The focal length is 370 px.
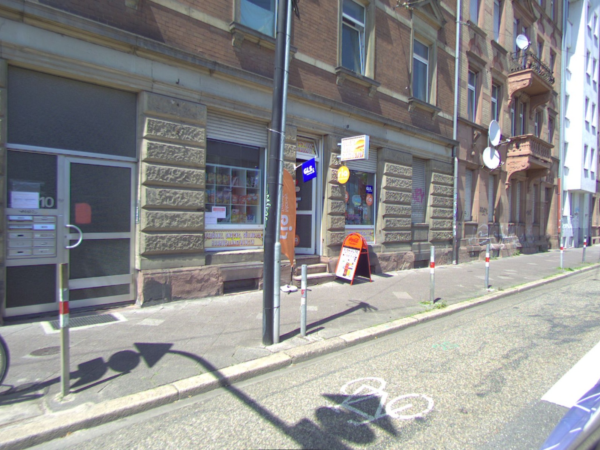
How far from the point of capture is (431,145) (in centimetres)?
1185

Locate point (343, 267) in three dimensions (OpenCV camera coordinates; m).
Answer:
(1.01, 0.94, 8.68)

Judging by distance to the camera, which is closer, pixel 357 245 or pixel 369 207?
pixel 357 245

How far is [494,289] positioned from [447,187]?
16.4 feet

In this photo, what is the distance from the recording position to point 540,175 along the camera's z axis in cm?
1776

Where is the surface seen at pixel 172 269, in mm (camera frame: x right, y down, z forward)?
(-2127, 714, 6124)

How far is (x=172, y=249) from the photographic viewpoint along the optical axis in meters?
6.15

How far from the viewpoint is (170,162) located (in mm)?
6153

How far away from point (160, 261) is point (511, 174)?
15.3m

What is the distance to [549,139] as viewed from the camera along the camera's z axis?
65.1 ft

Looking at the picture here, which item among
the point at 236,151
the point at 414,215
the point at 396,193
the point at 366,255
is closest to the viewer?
the point at 366,255

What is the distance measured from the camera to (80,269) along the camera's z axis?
5.42 m

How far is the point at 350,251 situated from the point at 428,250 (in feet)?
13.4

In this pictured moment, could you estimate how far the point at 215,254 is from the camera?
6727 mm

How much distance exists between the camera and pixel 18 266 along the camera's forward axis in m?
5.00

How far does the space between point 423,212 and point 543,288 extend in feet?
12.6

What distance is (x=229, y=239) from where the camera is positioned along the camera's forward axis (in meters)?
7.27

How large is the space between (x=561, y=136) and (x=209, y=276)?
73.9ft

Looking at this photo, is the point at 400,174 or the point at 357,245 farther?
the point at 400,174

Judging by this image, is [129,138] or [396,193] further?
[396,193]

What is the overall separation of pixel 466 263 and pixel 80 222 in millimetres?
11633

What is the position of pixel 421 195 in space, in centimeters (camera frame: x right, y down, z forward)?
(383, -89, 1190)

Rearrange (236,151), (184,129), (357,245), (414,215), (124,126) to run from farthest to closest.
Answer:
(236,151) > (414,215) > (357,245) > (184,129) > (124,126)
